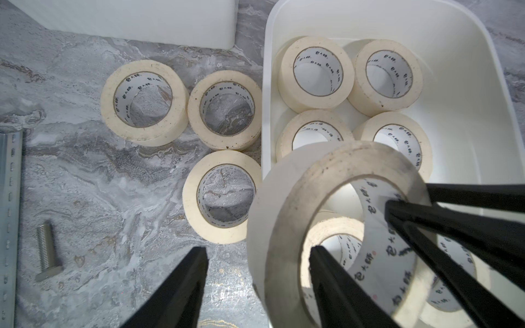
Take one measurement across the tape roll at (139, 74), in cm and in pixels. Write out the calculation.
Real size ≈ 11.7 cm
Edges: (100, 102), (186, 103)
Size in the image = √((186 − 100)² + (103 − 102)²) = 86 px
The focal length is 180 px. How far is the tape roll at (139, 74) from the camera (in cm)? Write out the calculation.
Distance = focal length × real size / size in the image = 180 × 11.7 / 86 = 24.5 cm
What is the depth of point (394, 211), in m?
0.112
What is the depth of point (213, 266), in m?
0.264
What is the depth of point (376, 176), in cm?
10.5
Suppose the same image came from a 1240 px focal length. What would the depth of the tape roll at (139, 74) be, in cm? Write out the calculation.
Distance = focal length × real size / size in the image = 1240 × 11.7 / 86 = 168.7 cm
